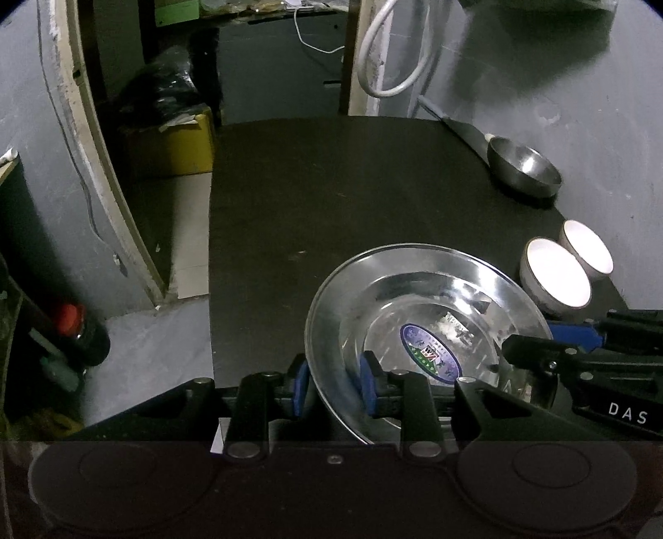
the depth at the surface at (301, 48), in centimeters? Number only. 81.4
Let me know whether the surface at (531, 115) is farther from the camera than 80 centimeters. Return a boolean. False
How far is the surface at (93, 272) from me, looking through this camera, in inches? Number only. 32.0
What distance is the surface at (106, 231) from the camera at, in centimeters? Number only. 73.3
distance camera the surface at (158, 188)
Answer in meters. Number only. 1.474
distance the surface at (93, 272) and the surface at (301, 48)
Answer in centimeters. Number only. 103.2
